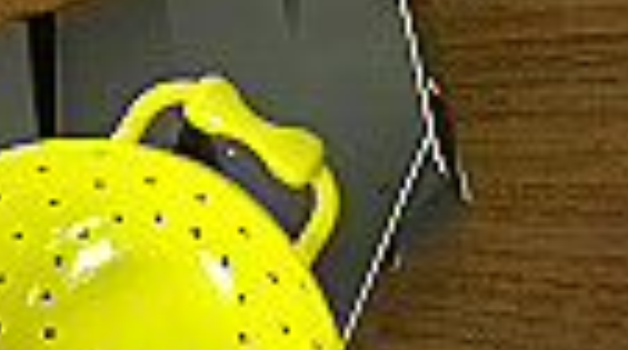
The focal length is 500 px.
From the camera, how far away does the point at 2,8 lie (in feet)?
2.793

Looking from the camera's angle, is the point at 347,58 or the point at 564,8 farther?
the point at 564,8

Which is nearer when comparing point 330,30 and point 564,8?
point 330,30

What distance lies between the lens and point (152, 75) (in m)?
0.549

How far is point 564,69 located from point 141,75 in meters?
0.470

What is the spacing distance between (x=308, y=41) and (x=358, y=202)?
0.503 feet

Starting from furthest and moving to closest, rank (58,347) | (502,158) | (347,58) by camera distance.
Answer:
1. (502,158)
2. (347,58)
3. (58,347)

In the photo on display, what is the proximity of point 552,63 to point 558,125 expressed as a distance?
0.067 meters

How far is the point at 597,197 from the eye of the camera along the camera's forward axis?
610mm

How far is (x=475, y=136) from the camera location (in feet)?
1.886

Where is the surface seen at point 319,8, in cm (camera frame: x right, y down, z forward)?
(0.4, -15.2, 45.7)

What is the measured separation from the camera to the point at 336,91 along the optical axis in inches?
17.80

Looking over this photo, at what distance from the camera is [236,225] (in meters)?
0.142

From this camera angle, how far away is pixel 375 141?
442 millimetres

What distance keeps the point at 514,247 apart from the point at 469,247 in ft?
0.163

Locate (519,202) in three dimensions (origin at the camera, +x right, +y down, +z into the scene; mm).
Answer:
(226, 31, 591)

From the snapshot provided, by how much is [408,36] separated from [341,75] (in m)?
0.064

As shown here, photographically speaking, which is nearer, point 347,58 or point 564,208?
point 347,58

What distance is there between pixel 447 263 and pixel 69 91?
1.646ft

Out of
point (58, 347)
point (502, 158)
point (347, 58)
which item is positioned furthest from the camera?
point (502, 158)

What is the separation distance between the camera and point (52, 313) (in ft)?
0.487

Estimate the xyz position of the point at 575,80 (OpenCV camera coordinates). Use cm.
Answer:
(28.5, -10.5, 58.9)

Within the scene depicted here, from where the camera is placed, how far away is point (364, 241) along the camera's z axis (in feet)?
1.459
